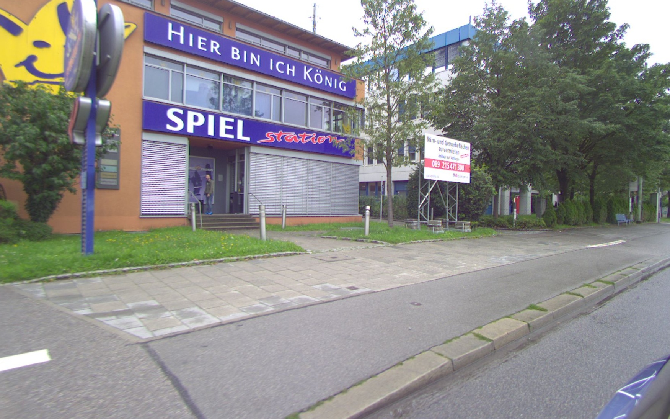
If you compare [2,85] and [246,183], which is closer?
[2,85]

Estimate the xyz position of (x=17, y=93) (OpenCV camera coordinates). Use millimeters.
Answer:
(-7988, -2798, 9283)

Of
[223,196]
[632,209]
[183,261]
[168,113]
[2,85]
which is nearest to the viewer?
[183,261]

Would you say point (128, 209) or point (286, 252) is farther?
point (128, 209)

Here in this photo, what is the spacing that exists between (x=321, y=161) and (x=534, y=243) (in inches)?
417

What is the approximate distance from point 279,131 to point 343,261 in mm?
11245

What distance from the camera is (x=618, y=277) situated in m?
7.59

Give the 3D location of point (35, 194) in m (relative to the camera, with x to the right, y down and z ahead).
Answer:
(-7.67, -0.36, 9.50)

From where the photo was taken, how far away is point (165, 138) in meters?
14.3

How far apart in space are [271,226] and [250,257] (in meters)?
8.44

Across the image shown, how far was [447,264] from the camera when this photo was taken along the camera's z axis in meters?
8.08

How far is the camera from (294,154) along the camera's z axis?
18.4 metres

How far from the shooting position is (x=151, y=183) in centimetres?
1407

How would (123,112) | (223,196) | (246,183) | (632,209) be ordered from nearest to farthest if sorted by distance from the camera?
(123,112) < (246,183) < (223,196) < (632,209)

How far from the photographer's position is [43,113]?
9.02 metres

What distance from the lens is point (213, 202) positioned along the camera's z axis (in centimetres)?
1793

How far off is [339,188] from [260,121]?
5.85 metres

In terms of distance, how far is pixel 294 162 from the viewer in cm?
1855

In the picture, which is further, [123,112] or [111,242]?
[123,112]

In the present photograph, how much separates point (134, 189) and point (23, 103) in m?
5.07

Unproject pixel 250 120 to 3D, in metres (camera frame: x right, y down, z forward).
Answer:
(-3.72, -3.76, 16.60)

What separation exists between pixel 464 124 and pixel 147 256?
62.8 ft

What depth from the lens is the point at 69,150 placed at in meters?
10.2
